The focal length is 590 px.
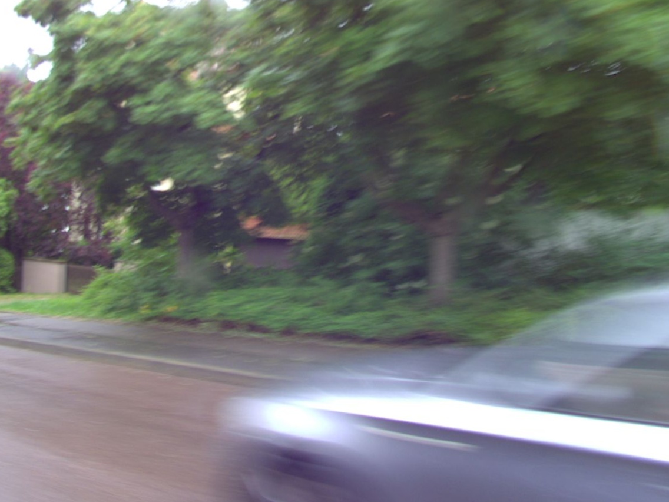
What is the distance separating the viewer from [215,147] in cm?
1148

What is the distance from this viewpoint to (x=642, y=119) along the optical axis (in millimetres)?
6741

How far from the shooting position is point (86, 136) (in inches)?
360

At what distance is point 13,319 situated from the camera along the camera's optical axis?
11.4m

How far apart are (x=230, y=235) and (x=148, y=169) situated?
3.49 m

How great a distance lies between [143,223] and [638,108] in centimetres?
809

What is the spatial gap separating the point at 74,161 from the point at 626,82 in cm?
787

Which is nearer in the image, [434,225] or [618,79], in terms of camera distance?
[618,79]

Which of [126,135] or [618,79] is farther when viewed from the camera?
[126,135]

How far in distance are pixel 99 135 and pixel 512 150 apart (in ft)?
18.4

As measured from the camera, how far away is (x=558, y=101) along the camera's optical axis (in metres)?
6.44

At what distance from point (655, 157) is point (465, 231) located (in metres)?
3.44

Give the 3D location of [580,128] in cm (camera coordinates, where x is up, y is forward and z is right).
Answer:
(136, 712, 276)

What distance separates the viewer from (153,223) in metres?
10.9

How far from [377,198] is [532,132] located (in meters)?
2.80

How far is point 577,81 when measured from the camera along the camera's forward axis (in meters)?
5.67

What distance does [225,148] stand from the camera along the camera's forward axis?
11.2 metres

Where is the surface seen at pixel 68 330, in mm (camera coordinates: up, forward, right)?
(-1324, 9550, -4556)

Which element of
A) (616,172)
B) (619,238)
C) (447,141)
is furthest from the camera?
(619,238)

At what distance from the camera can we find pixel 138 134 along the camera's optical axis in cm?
893

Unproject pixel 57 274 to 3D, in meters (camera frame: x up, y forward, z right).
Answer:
(-0.75, 18.18, -9.06)

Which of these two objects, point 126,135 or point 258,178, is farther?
point 258,178

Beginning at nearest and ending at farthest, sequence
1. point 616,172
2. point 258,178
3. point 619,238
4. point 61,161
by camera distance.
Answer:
point 616,172 < point 61,161 < point 619,238 < point 258,178
